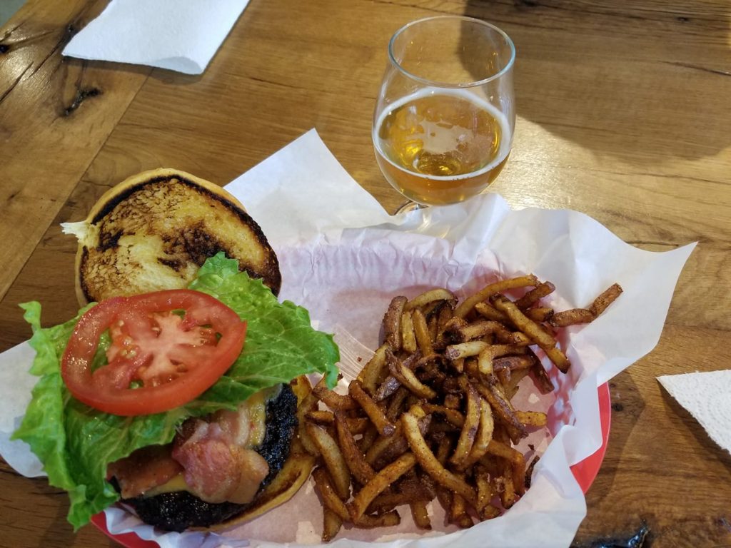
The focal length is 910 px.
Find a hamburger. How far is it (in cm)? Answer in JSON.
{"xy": [174, 362], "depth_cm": 44.1}
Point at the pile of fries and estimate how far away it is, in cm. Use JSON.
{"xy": [438, 407], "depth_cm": 48.8}
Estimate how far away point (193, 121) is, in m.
0.657
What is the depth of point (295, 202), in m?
0.581
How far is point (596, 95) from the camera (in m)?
0.666
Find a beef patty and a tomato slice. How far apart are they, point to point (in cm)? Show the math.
Beef patty: pixel (218, 513), depth ≈ 44.4 cm
Tomato slice: pixel (151, 351), depth ≈ 44.3 cm
Gap across the image ≈ 8.5 cm
Depth gap = 44.4 - 44.3 = 0.1 cm
Total distance = √(gap across the image² + depth gap²) = √(8.5² + 0.1²) = 8.5 cm
